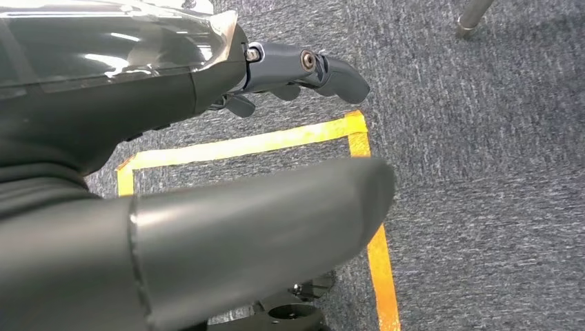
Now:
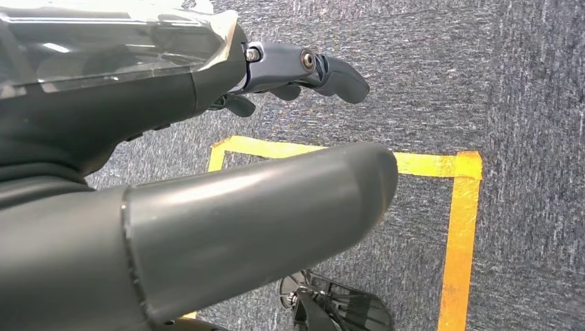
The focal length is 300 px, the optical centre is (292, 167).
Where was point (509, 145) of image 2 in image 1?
[379, 100]
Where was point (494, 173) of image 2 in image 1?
[374, 124]
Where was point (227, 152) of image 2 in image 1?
[135, 171]
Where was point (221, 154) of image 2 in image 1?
[129, 174]
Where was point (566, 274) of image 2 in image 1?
[439, 184]
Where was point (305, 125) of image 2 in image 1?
[210, 124]
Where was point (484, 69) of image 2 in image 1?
[345, 45]
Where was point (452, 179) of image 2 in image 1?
[346, 137]
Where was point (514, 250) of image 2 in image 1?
[404, 179]
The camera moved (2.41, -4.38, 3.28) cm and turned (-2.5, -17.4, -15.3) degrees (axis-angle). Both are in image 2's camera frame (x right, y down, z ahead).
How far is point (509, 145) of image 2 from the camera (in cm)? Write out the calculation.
Match in image 1: (379, 100)
Lens distortion: small
With the camera's turn undone = (379, 100) rotated by (2.5, 17.4, 15.3) degrees = (512, 117)
Disparity in y = 117 - 145 = -28 px
Pixels from centre = 117 - 167 = -50 px
Depth = (focal length · move down - pixels from centre · move ahead) / disparity = (300 · (-4.38) - (-50) · 3.28) / (-28) = (-1314 - (-164)) / (-28) = -1150 / (-28) = 41.1 cm
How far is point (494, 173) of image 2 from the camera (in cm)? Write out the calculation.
Match in image 1: (374, 124)
Lens distortion: small
With the camera's turn undone = (374, 124) rotated by (2.5, 17.4, 15.3) degrees = (497, 143)
Disparity in y = 143 - 173 = -30 px
Pixels from centre = 143 - 167 = -24 px
Depth = (focal length · move down - pixels from centre · move ahead) / disparity = (300 · (-4.38) - (-24) · 3.28) / (-30) = (-1314 - (-78.72)) / (-30) = -1235.28 / (-30) = 41.2 cm
